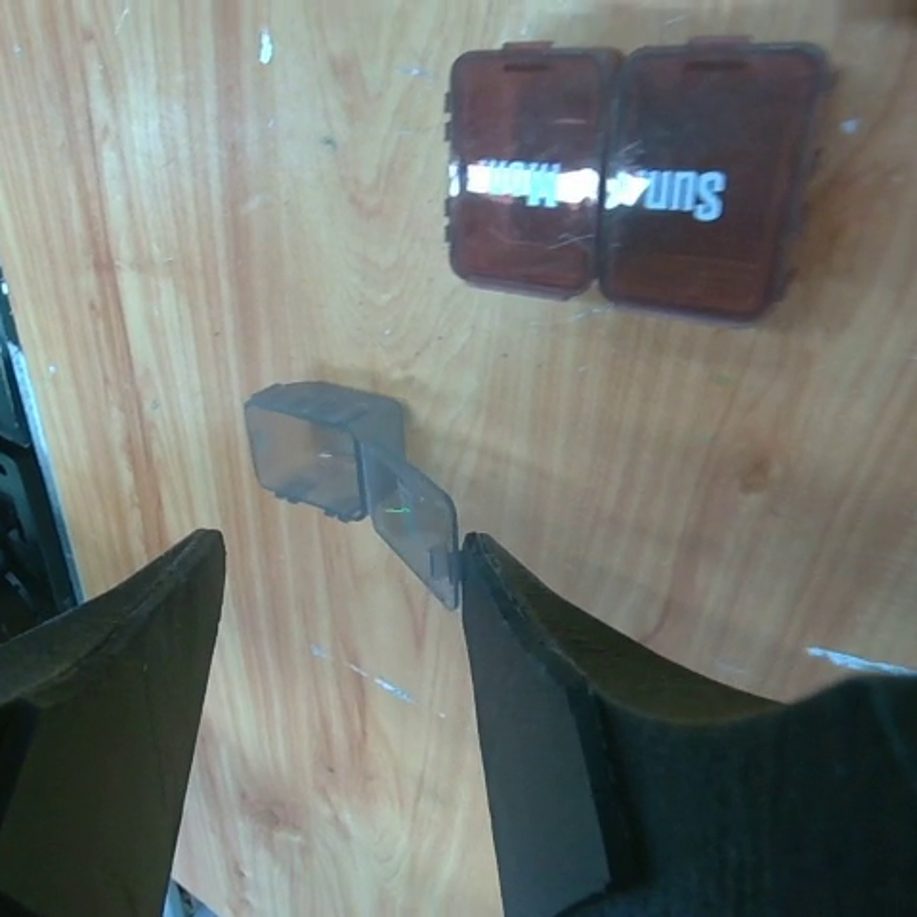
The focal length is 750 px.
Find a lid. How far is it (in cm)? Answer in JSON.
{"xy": [528, 104], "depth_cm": 11.8}
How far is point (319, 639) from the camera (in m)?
0.261
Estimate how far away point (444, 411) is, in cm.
18.5
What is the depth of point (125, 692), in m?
0.093
